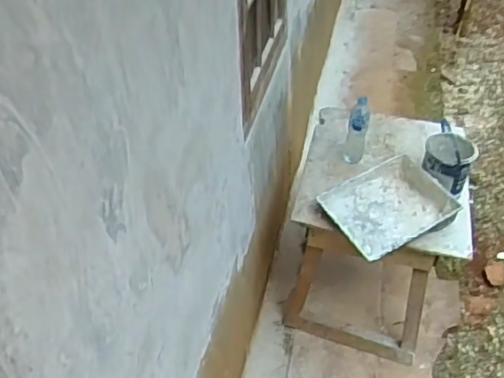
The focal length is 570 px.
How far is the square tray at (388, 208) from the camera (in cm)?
173.9
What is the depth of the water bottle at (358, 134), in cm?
186.9
